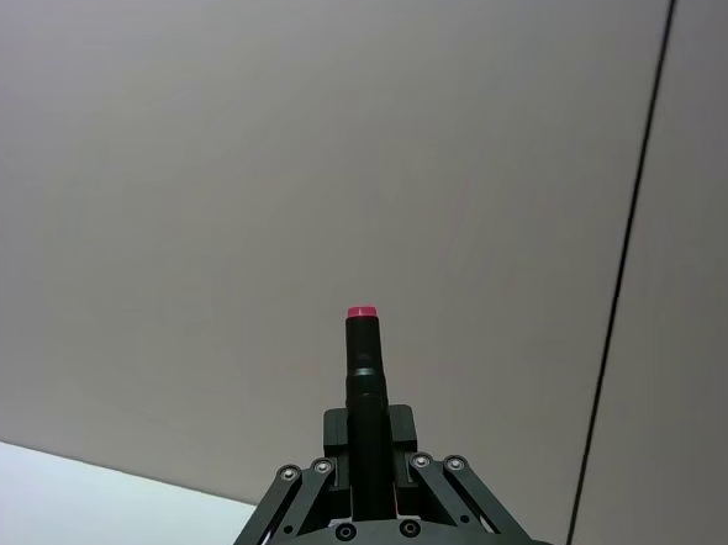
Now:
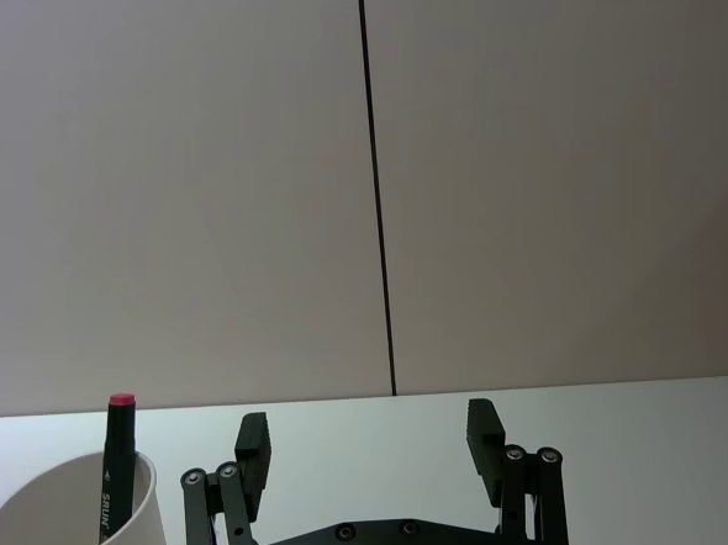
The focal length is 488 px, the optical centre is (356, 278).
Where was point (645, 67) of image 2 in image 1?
out of view
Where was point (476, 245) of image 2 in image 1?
[717, 435]
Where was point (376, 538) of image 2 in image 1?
on the gripper
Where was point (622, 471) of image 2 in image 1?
out of view
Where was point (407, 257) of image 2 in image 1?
[625, 426]
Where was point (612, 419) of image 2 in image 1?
out of view
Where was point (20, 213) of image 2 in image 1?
[223, 285]
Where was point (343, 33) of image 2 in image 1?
[616, 180]
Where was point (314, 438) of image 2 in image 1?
out of view
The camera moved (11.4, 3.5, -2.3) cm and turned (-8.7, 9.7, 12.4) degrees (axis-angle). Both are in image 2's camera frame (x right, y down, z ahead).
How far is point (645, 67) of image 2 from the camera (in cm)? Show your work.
In image 1: out of view, so can't triangulate
Estimated depth ≈ 37.3 cm
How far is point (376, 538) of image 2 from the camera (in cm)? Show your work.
In image 1: it moves with the camera, so can't triangulate
Estimated depth ≈ 11.1 cm
